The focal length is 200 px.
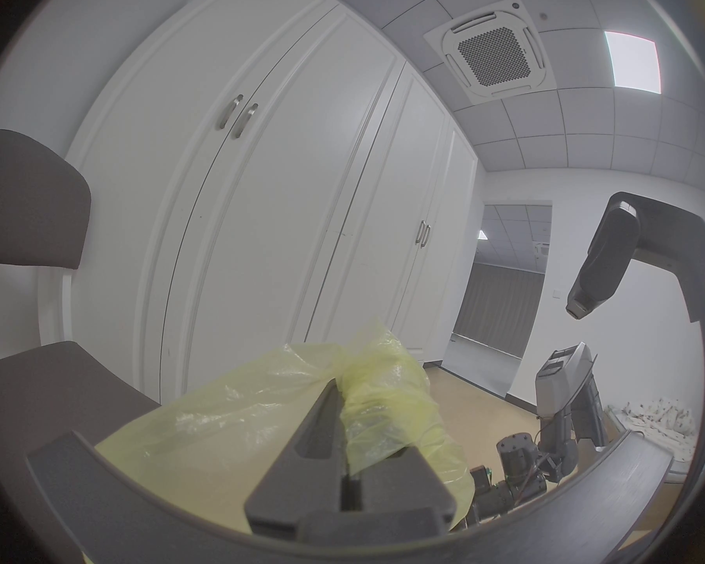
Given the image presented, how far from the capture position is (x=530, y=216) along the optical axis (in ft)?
8.96

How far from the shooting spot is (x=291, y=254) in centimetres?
53.6

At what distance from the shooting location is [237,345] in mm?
492

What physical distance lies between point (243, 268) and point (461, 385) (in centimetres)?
247.4

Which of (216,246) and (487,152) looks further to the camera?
(487,152)

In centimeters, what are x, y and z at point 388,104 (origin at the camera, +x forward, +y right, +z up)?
(60.3, 13.7, 67.1)

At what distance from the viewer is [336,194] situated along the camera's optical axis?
22.67 inches

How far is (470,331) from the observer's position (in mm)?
4936

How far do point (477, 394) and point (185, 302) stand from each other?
8.295ft

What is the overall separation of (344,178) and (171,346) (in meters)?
0.67

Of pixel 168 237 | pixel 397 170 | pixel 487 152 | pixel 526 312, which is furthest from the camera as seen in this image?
pixel 526 312

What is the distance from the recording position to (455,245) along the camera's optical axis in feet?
3.44

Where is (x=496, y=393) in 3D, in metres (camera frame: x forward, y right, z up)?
(1.863, 1.662, -1.294)

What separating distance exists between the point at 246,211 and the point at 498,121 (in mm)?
2568

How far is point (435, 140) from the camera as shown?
790 millimetres

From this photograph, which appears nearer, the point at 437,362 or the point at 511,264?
the point at 437,362

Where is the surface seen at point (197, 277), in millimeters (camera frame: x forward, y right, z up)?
(405, -365, 10)

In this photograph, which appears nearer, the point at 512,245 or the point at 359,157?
the point at 359,157

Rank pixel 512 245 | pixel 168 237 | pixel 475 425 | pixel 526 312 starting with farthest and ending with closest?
pixel 526 312
pixel 512 245
pixel 475 425
pixel 168 237

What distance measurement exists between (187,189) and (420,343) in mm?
1141

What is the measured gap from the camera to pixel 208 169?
1.196 ft

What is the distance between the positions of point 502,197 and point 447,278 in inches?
84.23

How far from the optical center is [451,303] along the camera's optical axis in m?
2.35
